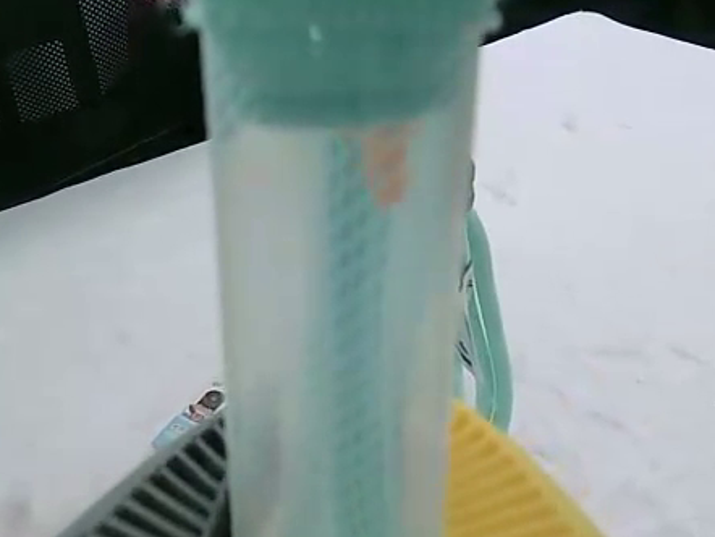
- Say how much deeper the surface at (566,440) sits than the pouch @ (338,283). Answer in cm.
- around 20.8 centimetres
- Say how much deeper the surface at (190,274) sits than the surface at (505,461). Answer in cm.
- around 26.8 centimetres
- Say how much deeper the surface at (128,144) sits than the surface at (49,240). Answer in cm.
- around 23.5 centimetres
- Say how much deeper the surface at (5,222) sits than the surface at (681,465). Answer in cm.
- around 16.5 centimetres
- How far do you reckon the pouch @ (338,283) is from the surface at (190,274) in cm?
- around 32.7 centimetres
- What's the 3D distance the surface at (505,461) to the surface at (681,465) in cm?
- around 18.7 centimetres
